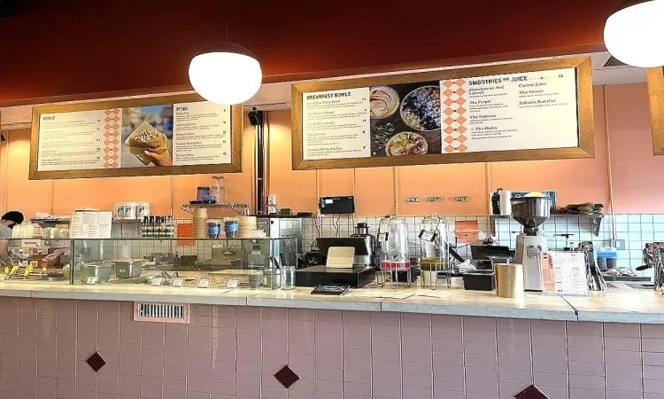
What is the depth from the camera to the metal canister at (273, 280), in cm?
269.7
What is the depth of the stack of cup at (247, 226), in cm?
363.1
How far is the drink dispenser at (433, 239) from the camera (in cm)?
281.2
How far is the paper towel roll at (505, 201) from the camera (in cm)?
517.8
